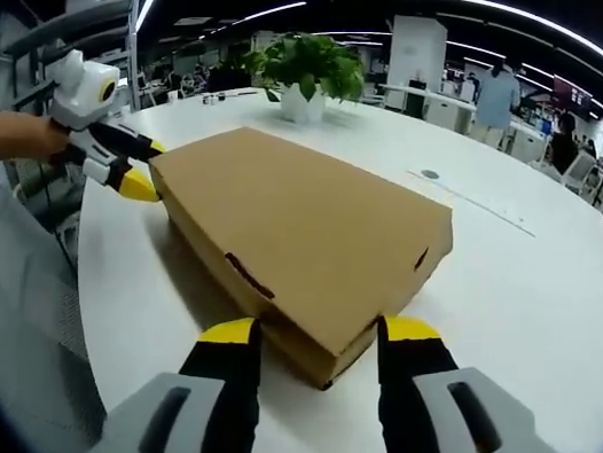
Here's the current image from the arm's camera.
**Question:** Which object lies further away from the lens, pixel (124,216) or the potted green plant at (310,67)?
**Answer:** potted green plant at (310,67)

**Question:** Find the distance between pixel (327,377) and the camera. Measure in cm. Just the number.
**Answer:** 10.8

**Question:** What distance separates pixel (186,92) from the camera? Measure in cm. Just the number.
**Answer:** 439.6

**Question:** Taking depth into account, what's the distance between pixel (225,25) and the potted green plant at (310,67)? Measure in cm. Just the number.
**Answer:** 656.6

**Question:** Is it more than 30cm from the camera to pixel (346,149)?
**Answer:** Yep

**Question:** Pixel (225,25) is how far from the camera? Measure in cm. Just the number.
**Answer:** 449.3

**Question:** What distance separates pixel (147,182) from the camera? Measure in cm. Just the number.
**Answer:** 21.5

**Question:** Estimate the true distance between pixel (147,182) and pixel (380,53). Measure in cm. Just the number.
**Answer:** 647.7

